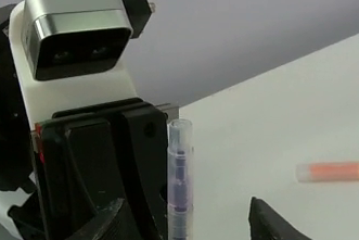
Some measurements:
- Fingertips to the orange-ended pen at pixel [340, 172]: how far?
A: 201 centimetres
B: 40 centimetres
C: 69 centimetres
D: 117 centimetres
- B: 40 centimetres
